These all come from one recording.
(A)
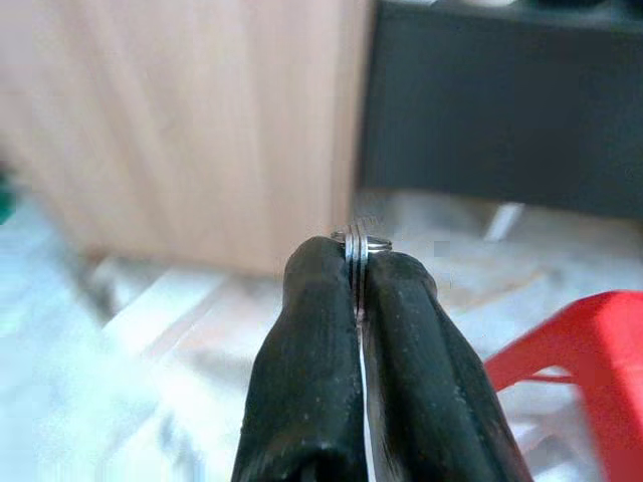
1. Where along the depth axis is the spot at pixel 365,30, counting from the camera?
56.1 cm
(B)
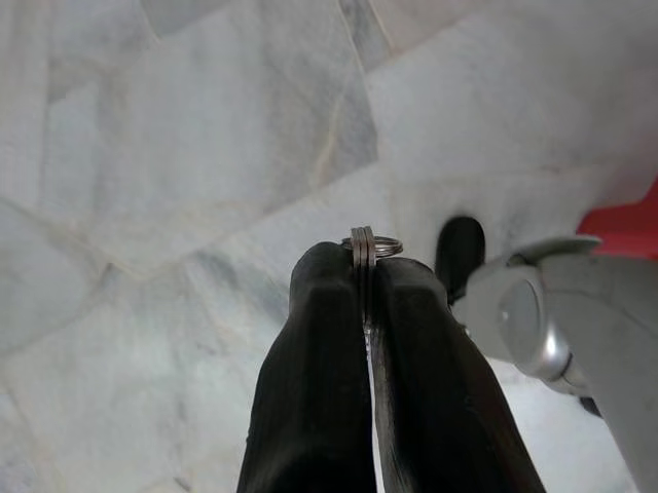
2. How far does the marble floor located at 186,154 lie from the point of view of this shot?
66.9 cm
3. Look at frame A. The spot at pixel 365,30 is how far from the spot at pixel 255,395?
59.2 cm
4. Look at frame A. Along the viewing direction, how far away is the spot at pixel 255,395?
6.0 cm
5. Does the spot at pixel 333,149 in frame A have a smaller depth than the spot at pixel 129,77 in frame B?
yes
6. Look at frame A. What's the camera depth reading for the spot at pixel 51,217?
78.9 cm
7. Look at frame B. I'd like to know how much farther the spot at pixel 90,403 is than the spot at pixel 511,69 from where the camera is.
9.7 cm
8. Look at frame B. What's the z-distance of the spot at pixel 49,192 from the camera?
69.9 cm
